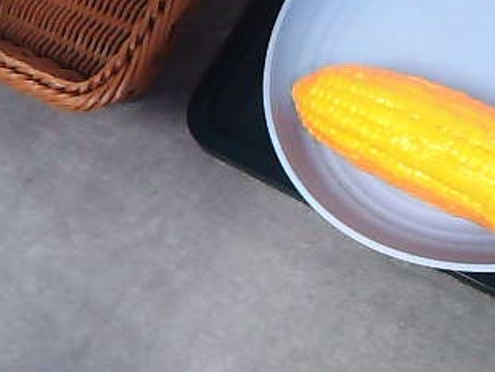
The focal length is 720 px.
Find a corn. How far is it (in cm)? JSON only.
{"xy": [455, 152], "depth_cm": 28.8}
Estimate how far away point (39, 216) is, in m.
0.42
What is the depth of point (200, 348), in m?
0.35
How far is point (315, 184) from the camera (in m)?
0.34
